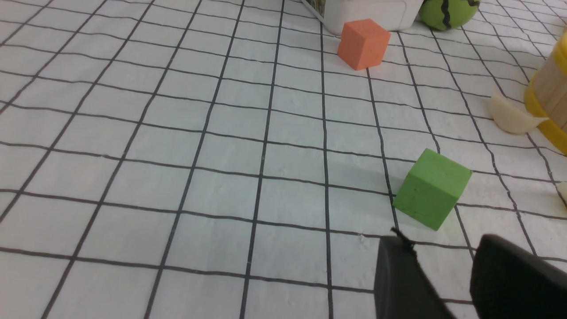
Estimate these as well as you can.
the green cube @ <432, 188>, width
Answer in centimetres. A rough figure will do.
The breadth of the green cube @ <432, 188> is about 4 cm.
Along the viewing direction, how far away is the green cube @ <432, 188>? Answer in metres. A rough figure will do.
Relative to the camera, the green cube @ <432, 188> sits at a depth of 0.27 m.
